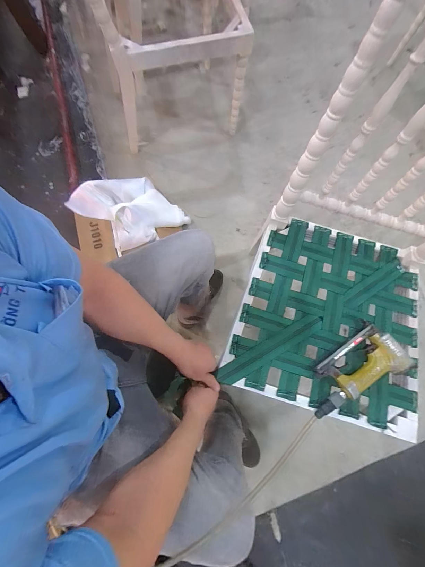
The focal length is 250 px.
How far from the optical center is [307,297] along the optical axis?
0.631 m

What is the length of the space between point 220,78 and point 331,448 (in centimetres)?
182.8

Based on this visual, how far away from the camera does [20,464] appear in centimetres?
18.9

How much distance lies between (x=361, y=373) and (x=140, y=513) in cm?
49.9

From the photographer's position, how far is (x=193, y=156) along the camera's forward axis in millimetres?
1206

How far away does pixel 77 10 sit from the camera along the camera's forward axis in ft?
4.491

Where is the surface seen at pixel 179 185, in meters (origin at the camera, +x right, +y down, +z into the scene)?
(-0.156, -0.464, 1.177)

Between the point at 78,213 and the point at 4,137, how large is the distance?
66.9 centimetres

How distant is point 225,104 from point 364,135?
1143 millimetres

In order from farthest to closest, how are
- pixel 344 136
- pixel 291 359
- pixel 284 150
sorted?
pixel 284 150
pixel 291 359
pixel 344 136

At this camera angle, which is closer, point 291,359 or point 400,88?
point 400,88

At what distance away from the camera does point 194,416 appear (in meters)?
0.494

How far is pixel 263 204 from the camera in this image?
3.804 feet

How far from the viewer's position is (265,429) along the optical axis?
94.9cm

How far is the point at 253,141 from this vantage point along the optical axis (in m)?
1.249

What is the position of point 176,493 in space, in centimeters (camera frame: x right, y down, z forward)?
(-5.1, 30.1, 35.6)

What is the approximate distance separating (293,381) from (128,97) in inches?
44.20

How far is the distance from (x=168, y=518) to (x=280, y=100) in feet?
5.362

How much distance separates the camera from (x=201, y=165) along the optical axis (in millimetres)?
1207

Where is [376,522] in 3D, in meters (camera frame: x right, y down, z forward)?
(0.596, 0.867, 0.898)

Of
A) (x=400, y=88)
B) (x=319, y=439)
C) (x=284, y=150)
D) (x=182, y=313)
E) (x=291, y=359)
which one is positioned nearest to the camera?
(x=400, y=88)

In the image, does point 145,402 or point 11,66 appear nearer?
point 145,402

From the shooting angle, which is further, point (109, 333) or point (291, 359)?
point (291, 359)
